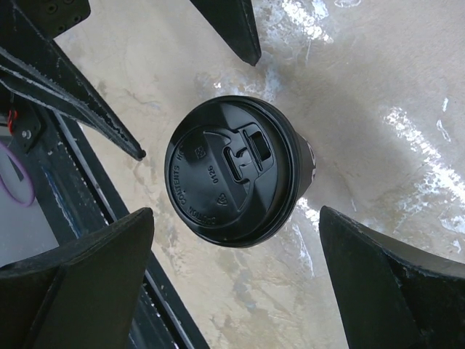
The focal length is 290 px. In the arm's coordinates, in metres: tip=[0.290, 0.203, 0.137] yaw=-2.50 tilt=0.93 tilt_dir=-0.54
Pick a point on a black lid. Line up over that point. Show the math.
Black lid: pixel (231, 161)
Spot straight below the gripper: (242, 211)
Error right in the image ≈ -0.007 m
Error up in the image ≈ 0.026 m
Image right, in the arm's axes = (cos(yaw), sin(yaw)) = (cos(-2.50), sin(-2.50)) = (-0.801, -0.598)
Image up, in the arm's axes = (-sin(yaw), cos(yaw)) = (0.598, -0.801)
Move = error right × image right + error up × image up = -0.007 × (-0.801, -0.598) + 0.026 × (0.598, -0.801) = (0.021, -0.017) m
Target = tip + move = (0.290, 0.203) + (0.021, -0.017) = (0.311, 0.186) m
Length of the move = √(0.021² + (-0.017)²) = 0.027 m
Lined up to begin with (within 0.02 m)? 0.027 ≥ 0.02, so no
